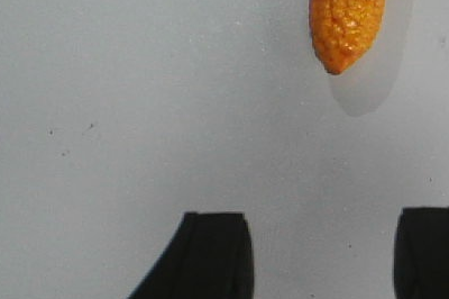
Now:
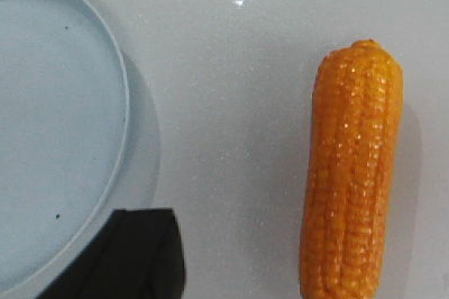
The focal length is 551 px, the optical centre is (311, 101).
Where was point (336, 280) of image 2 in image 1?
[342, 11]
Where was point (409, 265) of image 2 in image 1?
[407, 27]
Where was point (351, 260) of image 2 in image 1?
out of view
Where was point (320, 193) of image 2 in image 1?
out of view
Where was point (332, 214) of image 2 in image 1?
out of view
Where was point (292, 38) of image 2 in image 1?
out of view
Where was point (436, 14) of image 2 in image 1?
out of view
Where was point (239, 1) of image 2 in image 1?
out of view
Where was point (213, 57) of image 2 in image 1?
out of view
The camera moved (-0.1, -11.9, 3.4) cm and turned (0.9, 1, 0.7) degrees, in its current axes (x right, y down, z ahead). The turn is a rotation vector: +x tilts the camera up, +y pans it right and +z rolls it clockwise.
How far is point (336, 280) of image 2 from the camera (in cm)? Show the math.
In image 1: (342, 11)
Lens distortion: small
Without the rotation = (342, 11) rotated by (-0.9, -1, -0.7) degrees = (331, 20)
Shift in y = 20 - 280 = -260 px
Pixels from centre = 20 - 101 = -81 px
Depth = (focal length × move down - pixels from centre × move ahead) / shift = (551 × (-11.9) - (-81) × 3.4) / (-260) = (-6556.9 - (-275.4)) / (-260) = -6281.5 / (-260) = 24.2 cm
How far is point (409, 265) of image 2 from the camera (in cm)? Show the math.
In image 1: (407, 27)
Lens distortion: small
Without the rotation = (407, 27) rotated by (-0.9, -1, -0.7) degrees = (396, 35)
Shift in y = 35 - 265 = -230 px
Pixels from centre = 35 - 101 = -66 px
Depth = (focal length × move down - pixels from centre × move ahead) / shift = (551 × (-11.9) - (-66) × 3.4) / (-230) = (-6556.9 - (-224.4)) / (-230) = -6332.5 / (-230) = 27.5 cm
